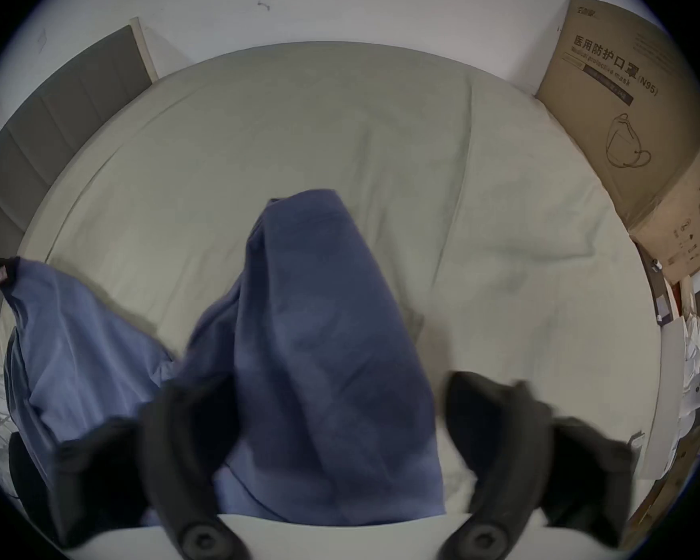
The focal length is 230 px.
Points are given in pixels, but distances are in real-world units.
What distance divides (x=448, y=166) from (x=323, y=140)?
0.111 m

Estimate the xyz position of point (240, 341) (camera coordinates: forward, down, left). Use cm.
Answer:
(8.1, 2.5, 4.3)

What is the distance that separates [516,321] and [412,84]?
0.348 m

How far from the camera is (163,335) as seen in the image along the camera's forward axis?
0.345 feet

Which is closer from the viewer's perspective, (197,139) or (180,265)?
(180,265)

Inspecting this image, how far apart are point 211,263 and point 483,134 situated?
0.304 m

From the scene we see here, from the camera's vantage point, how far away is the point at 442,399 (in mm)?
88

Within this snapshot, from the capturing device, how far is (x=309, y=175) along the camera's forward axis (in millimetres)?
155

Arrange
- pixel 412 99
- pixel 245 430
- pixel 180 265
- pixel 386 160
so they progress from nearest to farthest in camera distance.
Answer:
pixel 245 430 → pixel 180 265 → pixel 386 160 → pixel 412 99

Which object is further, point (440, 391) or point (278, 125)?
point (278, 125)

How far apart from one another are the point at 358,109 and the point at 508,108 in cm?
32.3

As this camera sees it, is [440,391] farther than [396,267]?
No

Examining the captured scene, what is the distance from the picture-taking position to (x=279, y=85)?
0.780ft

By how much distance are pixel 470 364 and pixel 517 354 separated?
1.45 inches

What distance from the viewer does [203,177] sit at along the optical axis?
0.510ft

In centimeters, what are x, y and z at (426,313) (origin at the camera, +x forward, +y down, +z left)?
(11.9, 1.8, -4.2)

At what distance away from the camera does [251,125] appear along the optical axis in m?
0.187

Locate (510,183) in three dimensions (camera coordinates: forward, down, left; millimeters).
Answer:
(170, -90, -154)

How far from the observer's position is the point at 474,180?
0.542ft

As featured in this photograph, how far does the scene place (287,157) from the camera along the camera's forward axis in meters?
0.164

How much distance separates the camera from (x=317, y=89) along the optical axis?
0.226 metres

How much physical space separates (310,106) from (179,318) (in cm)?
24.5

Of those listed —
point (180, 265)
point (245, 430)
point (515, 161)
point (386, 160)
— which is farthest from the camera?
point (515, 161)
